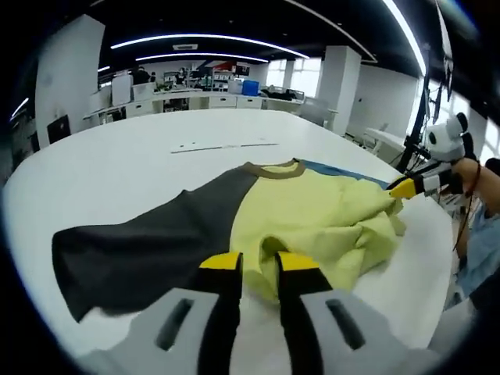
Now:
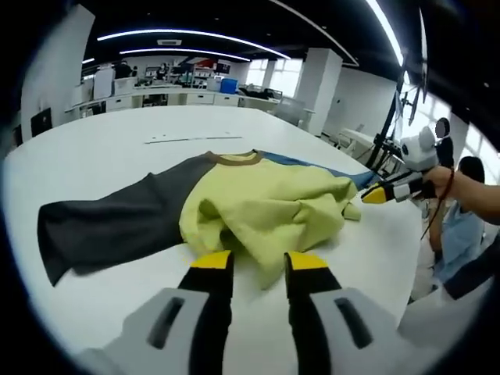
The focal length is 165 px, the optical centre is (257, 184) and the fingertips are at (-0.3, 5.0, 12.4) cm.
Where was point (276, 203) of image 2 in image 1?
[334, 226]
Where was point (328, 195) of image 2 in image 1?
[382, 213]
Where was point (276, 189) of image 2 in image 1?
[327, 207]
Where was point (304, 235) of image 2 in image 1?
[363, 260]
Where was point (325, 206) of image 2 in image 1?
[382, 227]
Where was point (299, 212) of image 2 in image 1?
[361, 237]
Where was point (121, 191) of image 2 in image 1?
[151, 212]
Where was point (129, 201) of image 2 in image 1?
[162, 225]
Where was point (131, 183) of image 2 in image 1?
[163, 202]
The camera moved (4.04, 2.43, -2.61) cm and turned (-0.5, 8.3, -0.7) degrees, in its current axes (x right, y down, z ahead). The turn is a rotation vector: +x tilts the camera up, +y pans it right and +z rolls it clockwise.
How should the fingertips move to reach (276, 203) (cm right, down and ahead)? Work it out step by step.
In image 1: (334, 226)
Lens distortion: too large to triangulate
Estimated depth ≈ 17.5 cm
Right of the camera = (x - centre x) * depth / focal length = (276 - 257) * 17.5 / 165 = 2.0 cm
Down from the camera = (y - centre y) * depth / focal length = (203 - 184) * 17.5 / 165 = 2.0 cm
From the fingertips = (right, down, depth) - fingertips = (2.0, 2.0, 17.5) - (-0.3, 5.0, 12.4) = (2.3, -3.0, 5.1) cm
Would the fingertips close on that exact spot? no
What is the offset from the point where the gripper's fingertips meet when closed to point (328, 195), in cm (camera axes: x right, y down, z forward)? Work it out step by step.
In image 1: (382, 213)
Lens distortion: too large to triangulate
Estimated depth ≈ 22.1 cm
Right of the camera ≈ 10.2 cm
Down from the camera ≈ 1.7 cm
From the fingertips = (right, down, depth) - fingertips = (10.2, 1.7, 22.1) - (-0.3, 5.0, 12.4) = (10.5, -3.3, 9.7) cm
Would the fingertips close on that exact spot? no
